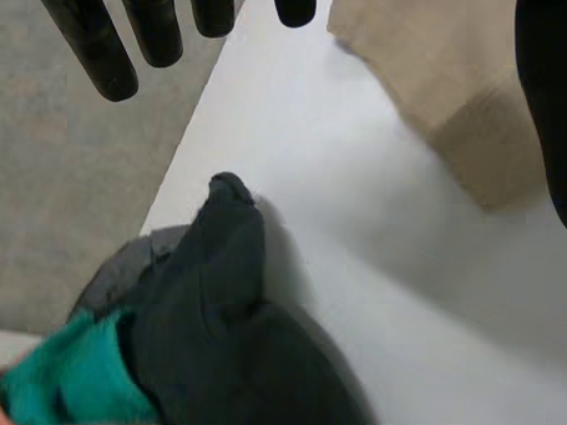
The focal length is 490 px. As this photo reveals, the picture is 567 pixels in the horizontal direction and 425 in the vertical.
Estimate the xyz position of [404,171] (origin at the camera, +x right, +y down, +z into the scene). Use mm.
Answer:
(73, -25, 291)

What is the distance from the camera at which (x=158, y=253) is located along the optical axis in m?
0.403

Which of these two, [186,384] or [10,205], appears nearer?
[186,384]

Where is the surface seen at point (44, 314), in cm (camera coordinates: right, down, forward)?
(-31.1, 13.3, 65.1)

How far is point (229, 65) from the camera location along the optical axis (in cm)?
59.9

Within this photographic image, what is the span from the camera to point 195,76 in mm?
645

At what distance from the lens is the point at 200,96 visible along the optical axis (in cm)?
65.5

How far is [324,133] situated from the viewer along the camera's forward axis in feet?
1.228

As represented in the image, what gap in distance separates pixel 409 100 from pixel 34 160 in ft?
1.532

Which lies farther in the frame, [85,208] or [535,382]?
[85,208]

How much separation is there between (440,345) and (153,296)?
158 mm

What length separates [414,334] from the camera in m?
0.248

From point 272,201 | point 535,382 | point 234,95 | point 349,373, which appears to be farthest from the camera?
point 234,95

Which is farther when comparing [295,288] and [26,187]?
[26,187]

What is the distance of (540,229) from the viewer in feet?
0.695

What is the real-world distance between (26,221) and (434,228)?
0.521 metres

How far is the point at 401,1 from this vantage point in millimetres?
341

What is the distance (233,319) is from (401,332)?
0.290 feet

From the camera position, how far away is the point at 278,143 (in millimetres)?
427

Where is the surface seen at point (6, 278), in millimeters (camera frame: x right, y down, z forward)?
(-339, 81, 615)

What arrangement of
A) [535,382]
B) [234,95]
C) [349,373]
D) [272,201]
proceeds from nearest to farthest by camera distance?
[535,382] → [349,373] → [272,201] → [234,95]

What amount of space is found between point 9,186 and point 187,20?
0.956 feet

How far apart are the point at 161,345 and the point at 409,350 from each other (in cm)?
12.3
